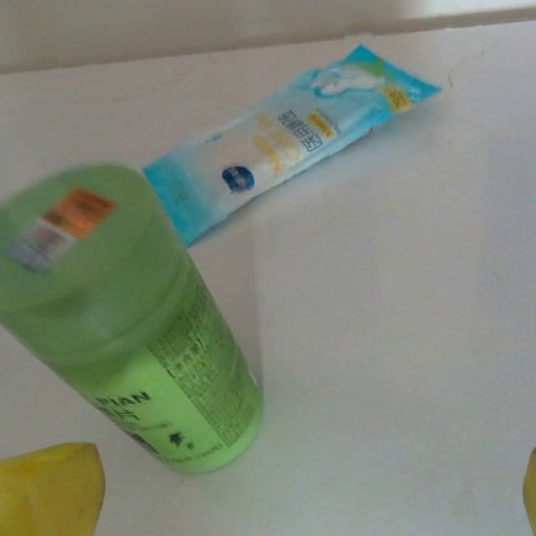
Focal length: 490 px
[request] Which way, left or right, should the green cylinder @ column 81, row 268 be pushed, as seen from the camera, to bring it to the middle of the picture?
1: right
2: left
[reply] 1
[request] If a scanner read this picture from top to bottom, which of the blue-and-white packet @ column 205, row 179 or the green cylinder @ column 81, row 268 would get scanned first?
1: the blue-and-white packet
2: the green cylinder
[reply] 1
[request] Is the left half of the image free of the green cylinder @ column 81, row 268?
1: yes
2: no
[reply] 2
